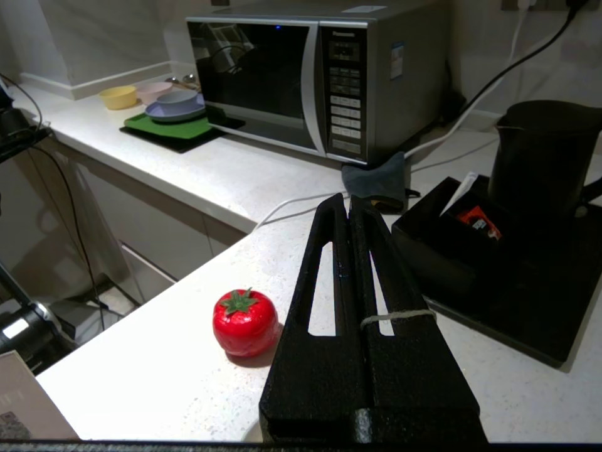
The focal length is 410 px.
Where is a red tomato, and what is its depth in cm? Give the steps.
Position in the image: (243, 322)
Edges: (234, 290), (256, 357)
Apparent size = sqrt((256 - 234)^2 + (357 - 290)^2) = 71 px
Physical size ≈ 8.0 cm
Distance = focal length * physical size / apparent size = 410 * 8.0 / 71 = 46.2 cm
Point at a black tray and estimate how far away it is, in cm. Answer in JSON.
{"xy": [562, 314], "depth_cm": 49.1}
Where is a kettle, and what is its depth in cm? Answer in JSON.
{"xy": [549, 163], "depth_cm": 54.3}
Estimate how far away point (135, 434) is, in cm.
40.8
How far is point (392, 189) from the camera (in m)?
0.702
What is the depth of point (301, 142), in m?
0.851
